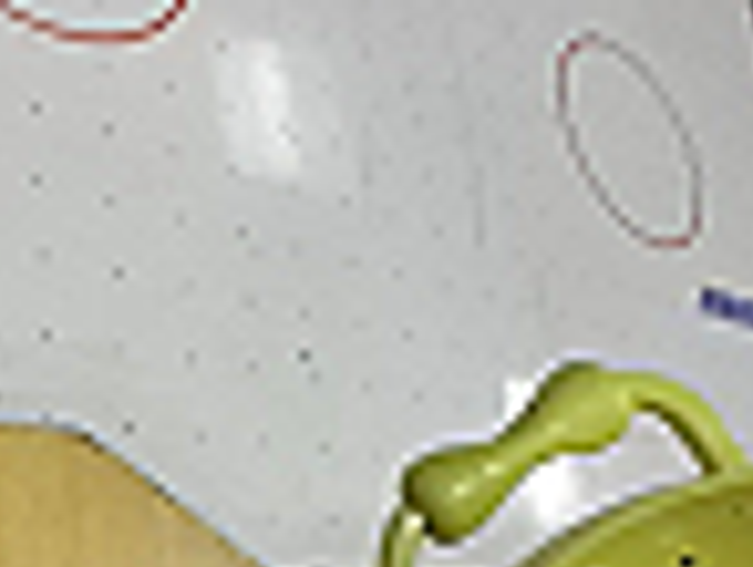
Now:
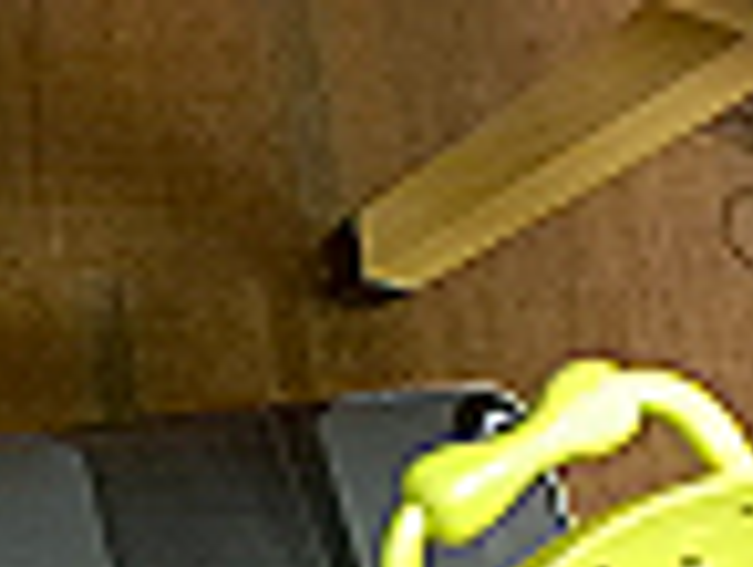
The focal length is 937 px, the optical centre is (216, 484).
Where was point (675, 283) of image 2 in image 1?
hidden
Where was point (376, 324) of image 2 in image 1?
out of view
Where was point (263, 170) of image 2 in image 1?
hidden
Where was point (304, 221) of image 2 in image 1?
hidden
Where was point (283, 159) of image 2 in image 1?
hidden
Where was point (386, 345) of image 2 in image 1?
out of view
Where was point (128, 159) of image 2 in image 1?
out of view
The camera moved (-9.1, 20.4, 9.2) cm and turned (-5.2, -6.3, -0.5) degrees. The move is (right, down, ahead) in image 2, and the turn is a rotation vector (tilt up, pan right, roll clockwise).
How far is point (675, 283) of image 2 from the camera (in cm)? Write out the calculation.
In image 1: hidden, so can't triangulate
Depth ≈ 122.7 cm
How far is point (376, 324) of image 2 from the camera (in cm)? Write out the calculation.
In image 1: out of view, so can't triangulate
Depth ≈ 108.4 cm
